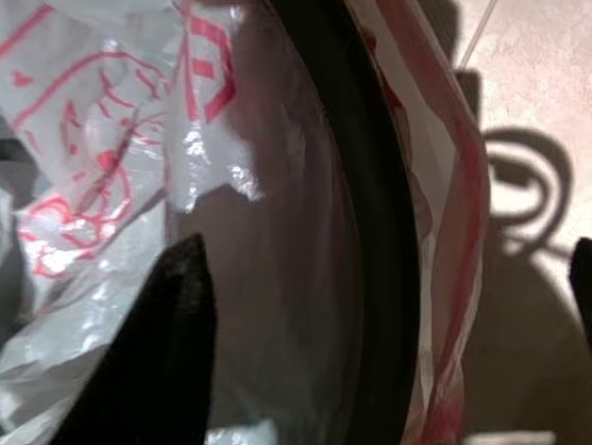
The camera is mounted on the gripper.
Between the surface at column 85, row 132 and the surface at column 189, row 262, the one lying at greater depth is the surface at column 85, row 132.
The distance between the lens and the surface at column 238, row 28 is 5.1 in.
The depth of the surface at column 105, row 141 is 10.2 in.
